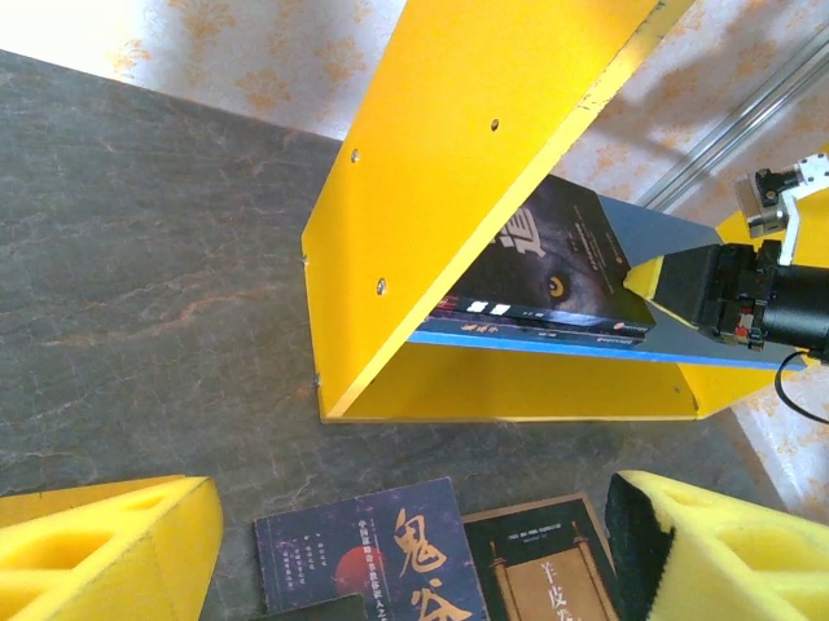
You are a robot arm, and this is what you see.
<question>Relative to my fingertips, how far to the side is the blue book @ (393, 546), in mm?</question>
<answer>left: 15 millimeters</answer>
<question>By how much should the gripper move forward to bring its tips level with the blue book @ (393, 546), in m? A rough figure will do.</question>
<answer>0.18 meters</answer>
